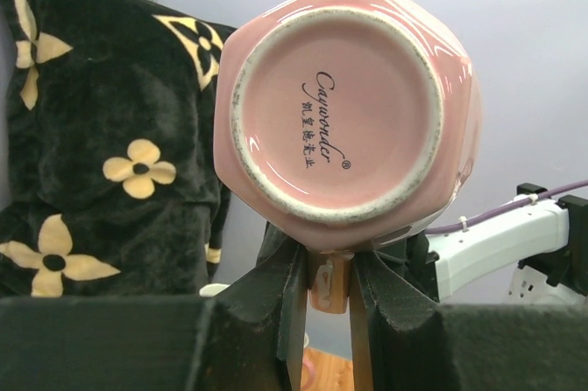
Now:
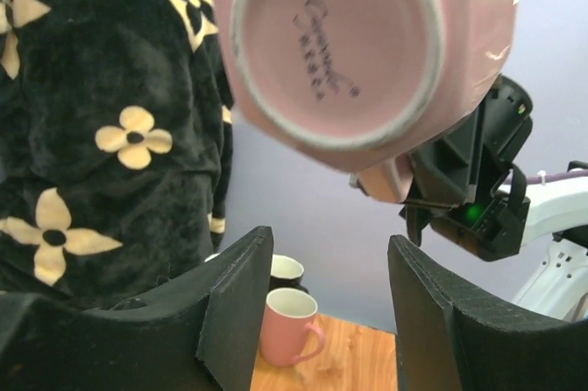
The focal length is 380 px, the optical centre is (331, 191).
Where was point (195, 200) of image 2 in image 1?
[194, 230]
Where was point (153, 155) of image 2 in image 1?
[157, 185]
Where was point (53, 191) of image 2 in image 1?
[58, 217]
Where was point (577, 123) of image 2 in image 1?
[562, 169]
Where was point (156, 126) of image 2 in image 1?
[161, 158]
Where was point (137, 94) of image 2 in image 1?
[146, 127]
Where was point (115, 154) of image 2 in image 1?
[120, 183]
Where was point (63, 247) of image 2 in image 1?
[62, 273]
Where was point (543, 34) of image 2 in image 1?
[529, 86]
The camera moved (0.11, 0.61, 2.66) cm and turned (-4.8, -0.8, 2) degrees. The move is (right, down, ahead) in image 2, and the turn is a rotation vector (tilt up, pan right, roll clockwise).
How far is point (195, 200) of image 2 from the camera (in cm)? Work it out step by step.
Match in image 1: (194, 230)
Lens distortion: small
Corrected for the turn = (194, 230) rotated by (4.8, 0.8, -2) degrees = (202, 203)
Parallax in x = 202 − 195 = 7 px, too small to triangulate
Estimated depth ≈ 65.9 cm
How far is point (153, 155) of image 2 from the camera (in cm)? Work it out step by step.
Match in image 1: (157, 185)
Lens distortion: small
Corrected for the turn = (157, 185) rotated by (4.8, 0.8, -2) degrees = (162, 159)
Parallax in x = 162 − 153 = 9 px, too small to triangulate
Estimated depth ≈ 59.1 cm
